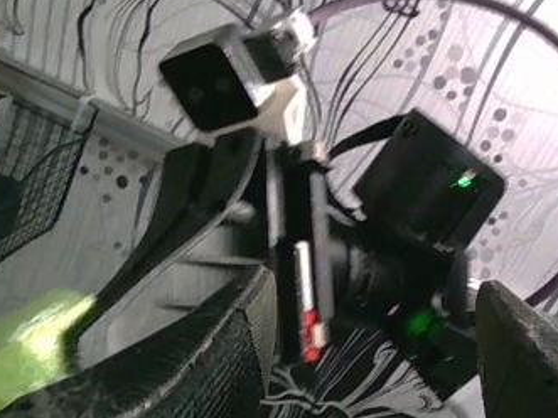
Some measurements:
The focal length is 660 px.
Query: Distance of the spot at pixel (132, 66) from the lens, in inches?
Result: 30.5 inches.
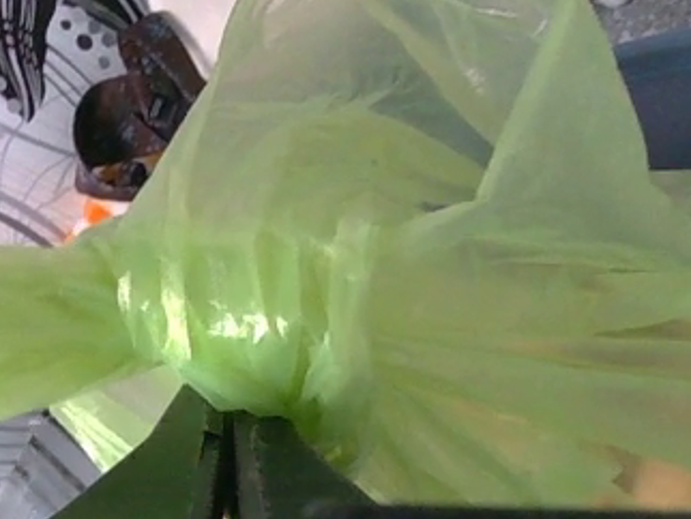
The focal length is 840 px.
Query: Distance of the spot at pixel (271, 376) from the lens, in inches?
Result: 4.9 inches.
